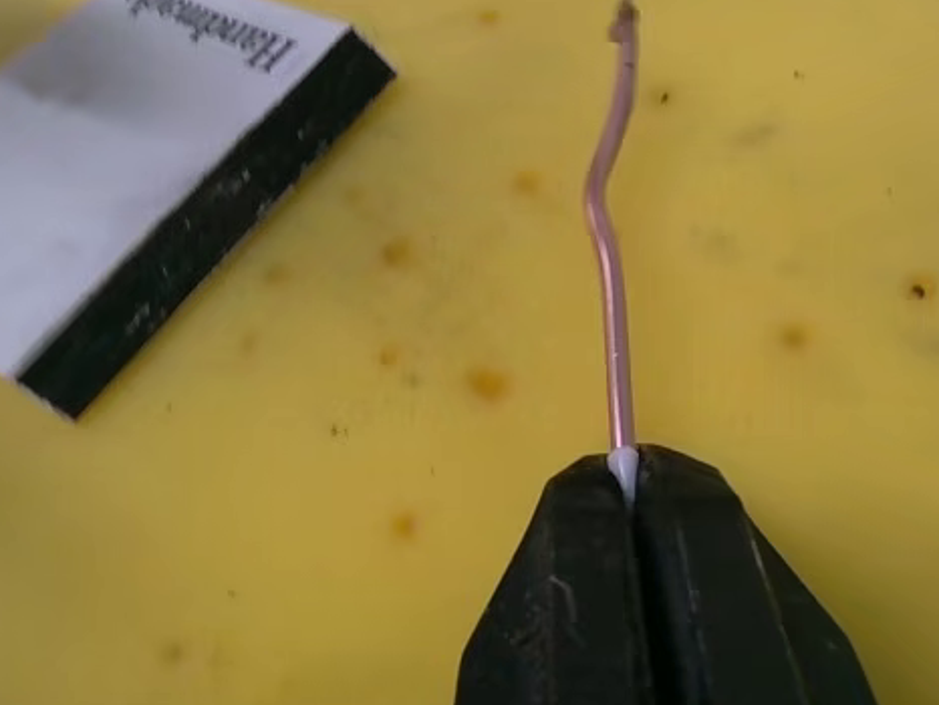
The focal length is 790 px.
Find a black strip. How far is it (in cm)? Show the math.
Location: (238, 194)
Edges: (45, 398), (372, 48)
Apparent span = √((372 - 45)² + (398 - 48)²) = 479 px
Real span ≈ 8.6 cm
Distance = focal length × real span / apparent span = 790 × 8.6 / 479 = 14.2 cm
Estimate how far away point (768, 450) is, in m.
0.110
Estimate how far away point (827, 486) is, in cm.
10.7
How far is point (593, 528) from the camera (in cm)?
7.9
